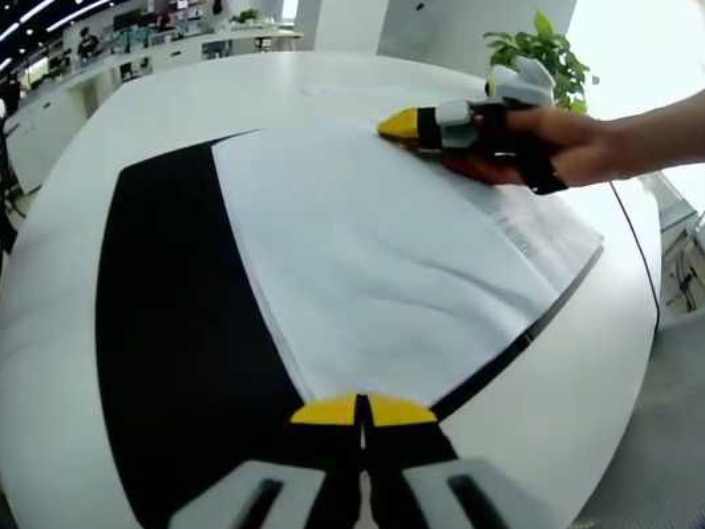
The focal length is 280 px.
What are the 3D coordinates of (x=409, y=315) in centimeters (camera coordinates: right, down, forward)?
(3.2, 2.8, 15.1)

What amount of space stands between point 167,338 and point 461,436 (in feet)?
0.53

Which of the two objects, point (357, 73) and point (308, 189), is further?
point (357, 73)

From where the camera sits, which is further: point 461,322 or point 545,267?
point 545,267

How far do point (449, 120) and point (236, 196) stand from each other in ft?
0.63

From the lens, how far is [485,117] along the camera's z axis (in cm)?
20.7

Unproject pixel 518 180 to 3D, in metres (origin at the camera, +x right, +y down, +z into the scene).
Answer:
(0.156, -0.080, 0.222)

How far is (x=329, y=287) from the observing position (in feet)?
0.52

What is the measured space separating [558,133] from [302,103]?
0.34 m

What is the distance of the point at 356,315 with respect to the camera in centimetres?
14.8

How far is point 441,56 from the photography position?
227.6 cm

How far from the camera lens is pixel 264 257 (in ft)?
0.55

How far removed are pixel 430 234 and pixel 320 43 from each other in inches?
110.57

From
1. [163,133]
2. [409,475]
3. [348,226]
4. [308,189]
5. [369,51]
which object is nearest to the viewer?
[409,475]

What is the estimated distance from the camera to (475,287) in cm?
16.9

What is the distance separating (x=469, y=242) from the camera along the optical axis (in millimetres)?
196

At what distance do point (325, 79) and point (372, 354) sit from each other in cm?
55.3

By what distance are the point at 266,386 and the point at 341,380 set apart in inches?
1.43

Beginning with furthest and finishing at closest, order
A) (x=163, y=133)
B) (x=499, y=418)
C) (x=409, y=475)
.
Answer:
(x=163, y=133) → (x=499, y=418) → (x=409, y=475)

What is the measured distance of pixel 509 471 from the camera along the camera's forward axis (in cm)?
10.0

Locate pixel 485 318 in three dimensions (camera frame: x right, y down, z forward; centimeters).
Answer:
(8.1, 3.3, 15.5)

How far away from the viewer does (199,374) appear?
116 mm

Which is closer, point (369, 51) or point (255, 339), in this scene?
point (255, 339)
